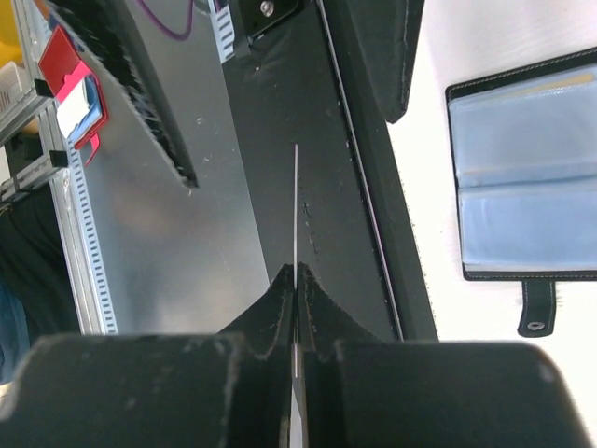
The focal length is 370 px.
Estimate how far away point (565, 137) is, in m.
0.25
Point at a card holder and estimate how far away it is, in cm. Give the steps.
Position in the image: (523, 123)
Endpoints: (521, 67), (521, 334)
Size in pixels = 334 - 67 = 267 px
Physical size ≈ 19.4 cm
Distance from the camera = focal length * physical size / size in pixels = 370 * 19.4 / 267 = 26.9 cm
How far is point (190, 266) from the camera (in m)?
0.48
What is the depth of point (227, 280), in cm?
44.3
